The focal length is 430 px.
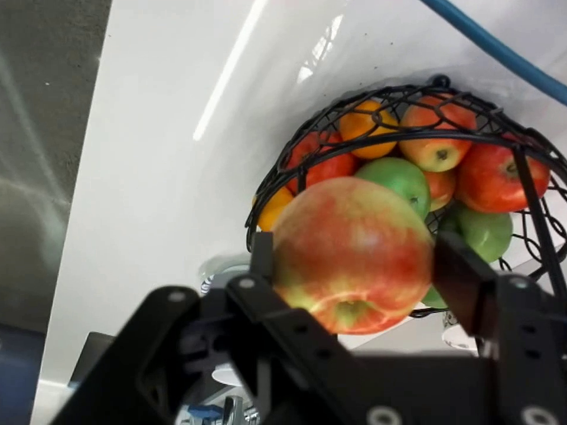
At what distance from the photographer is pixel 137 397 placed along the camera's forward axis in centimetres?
8.1

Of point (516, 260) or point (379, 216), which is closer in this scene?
point (379, 216)

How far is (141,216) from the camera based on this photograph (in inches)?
23.24

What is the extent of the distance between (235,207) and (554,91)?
1.263ft

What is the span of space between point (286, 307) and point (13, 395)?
3592mm

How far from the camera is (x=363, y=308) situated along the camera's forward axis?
16.8 cm

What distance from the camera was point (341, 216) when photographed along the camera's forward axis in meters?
0.155

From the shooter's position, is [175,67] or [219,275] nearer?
[175,67]

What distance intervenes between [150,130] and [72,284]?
1.496 ft

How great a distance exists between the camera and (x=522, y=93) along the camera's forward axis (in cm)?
39.7

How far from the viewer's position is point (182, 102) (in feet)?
1.416

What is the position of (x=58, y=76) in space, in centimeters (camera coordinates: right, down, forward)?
(-74.9, -45.4, 142.8)

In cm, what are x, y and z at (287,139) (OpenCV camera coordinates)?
(0.4, -7.8, 46.1)

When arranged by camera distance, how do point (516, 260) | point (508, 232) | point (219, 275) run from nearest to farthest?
point (508, 232), point (516, 260), point (219, 275)

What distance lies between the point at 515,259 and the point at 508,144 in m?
0.303

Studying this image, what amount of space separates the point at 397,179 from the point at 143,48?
25.2cm

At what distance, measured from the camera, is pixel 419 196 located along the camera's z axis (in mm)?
368

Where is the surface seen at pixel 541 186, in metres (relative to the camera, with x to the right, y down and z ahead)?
(0.204, -0.020, 0.349)

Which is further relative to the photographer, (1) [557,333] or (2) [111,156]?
(2) [111,156]

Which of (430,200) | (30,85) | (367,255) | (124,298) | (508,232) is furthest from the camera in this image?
(30,85)

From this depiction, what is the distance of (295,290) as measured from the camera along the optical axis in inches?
6.03

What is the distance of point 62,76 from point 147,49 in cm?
124.6

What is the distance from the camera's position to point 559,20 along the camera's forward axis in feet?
1.122
